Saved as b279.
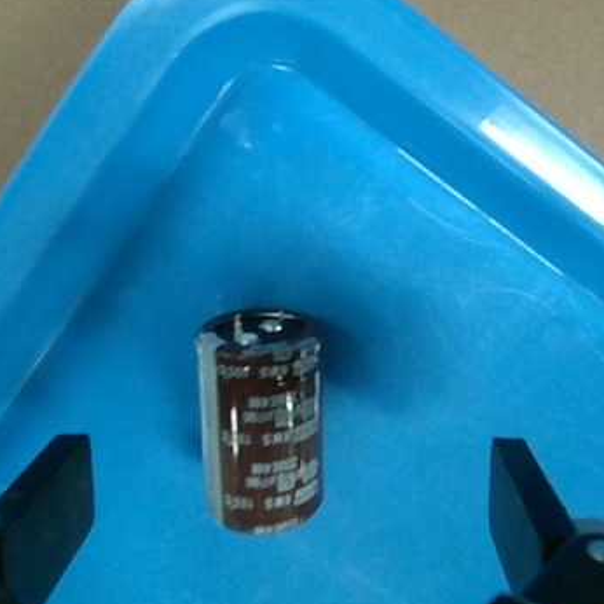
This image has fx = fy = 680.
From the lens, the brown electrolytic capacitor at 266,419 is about 15.1 centimeters away.
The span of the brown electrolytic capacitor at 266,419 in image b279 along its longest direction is 5.2 centimeters.
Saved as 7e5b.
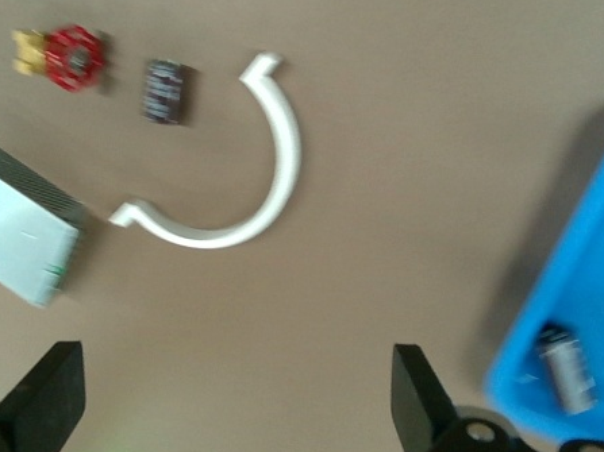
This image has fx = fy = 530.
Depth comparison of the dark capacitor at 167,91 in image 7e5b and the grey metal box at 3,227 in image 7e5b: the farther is the grey metal box.
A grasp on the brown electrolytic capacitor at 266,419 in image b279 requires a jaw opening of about 2.8 centimeters.
